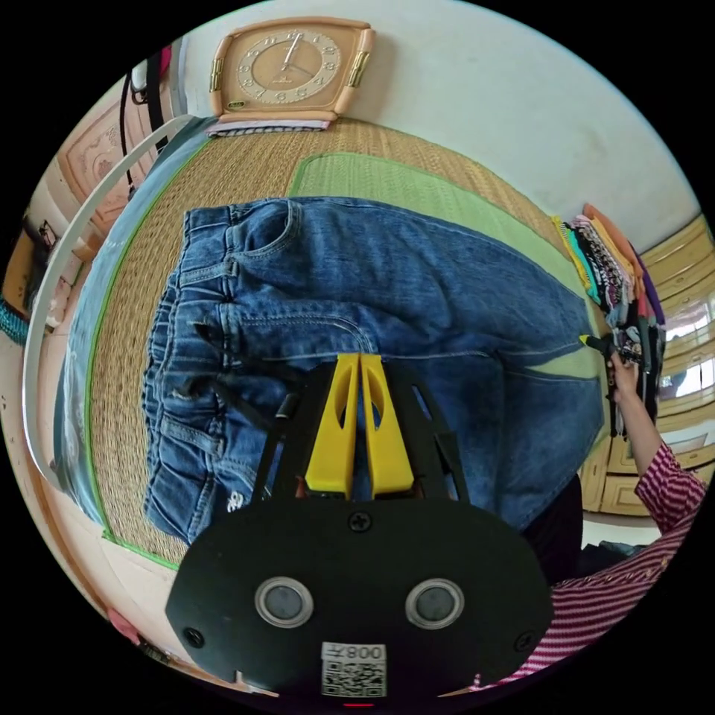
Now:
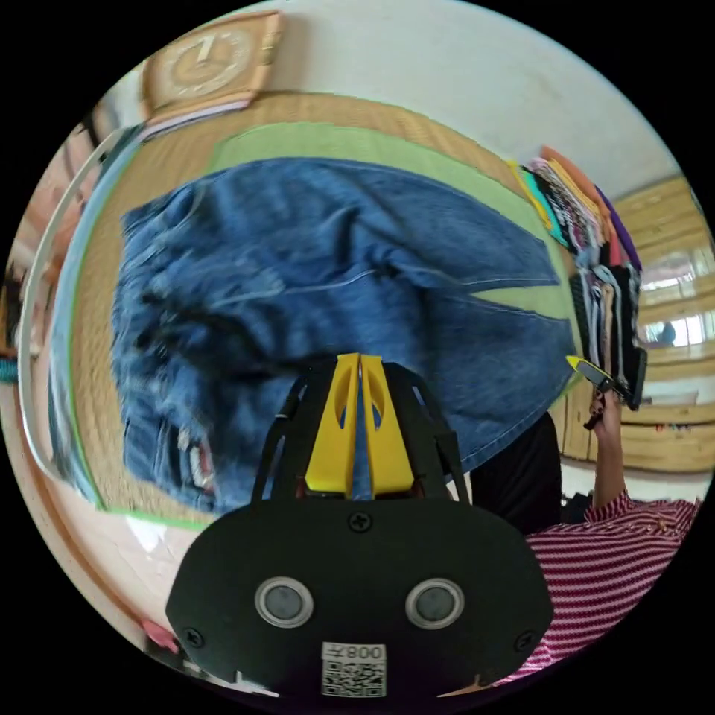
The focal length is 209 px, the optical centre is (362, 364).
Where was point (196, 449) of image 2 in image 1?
hidden
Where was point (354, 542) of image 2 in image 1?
on the gripper
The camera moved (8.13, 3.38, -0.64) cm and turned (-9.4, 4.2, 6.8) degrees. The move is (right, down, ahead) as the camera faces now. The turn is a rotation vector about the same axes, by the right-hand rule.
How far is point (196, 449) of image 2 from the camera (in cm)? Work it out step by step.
Match in image 1: hidden, so can't triangulate
Estimated depth ≈ 15.8 cm
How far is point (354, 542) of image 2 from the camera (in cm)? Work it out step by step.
Match in image 1: it moves with the camera, so can't triangulate
Estimated depth ≈ 4.2 cm
